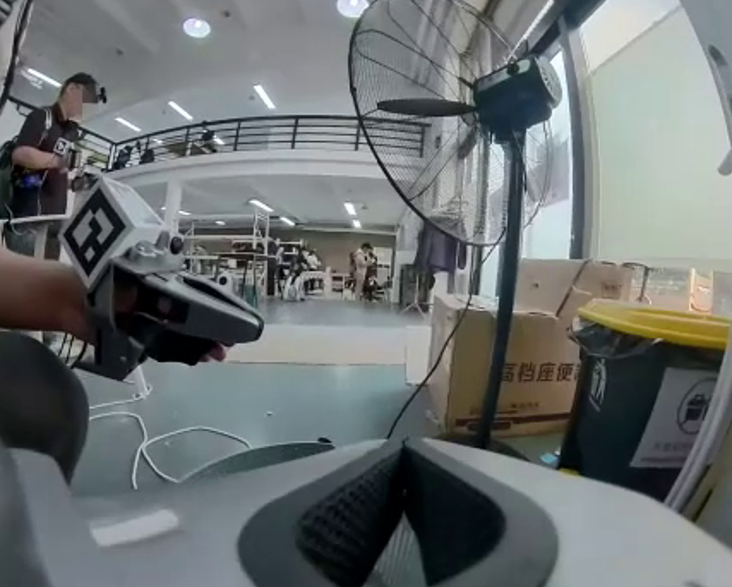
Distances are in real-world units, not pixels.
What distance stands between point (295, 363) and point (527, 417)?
4.136 ft

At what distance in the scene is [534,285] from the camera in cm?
95.9

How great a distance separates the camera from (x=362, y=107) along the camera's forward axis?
469 millimetres

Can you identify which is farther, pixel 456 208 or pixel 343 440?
pixel 343 440

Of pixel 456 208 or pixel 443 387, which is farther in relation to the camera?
pixel 443 387

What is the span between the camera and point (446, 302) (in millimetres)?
930

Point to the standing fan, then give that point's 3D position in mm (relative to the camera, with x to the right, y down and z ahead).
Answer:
(458, 88), at (209, -509, 525)

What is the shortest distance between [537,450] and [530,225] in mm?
1692

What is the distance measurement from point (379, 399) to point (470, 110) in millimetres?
1128

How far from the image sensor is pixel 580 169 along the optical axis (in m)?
1.137

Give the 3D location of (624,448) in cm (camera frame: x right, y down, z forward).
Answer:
(49.1, 29.6, 30.0)

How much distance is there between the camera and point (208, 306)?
0.202 m

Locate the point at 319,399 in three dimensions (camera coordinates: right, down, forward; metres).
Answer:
(-0.216, 0.470, 1.113)

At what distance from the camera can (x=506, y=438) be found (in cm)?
77.6

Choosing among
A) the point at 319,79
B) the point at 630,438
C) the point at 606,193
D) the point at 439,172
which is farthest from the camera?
the point at 319,79

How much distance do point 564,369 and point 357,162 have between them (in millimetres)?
4748

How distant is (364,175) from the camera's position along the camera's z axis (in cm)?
461.3

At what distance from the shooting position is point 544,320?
0.741 meters

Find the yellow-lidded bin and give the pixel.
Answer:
[669,388]

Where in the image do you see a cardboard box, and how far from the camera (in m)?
(516, 369), 0.765 m
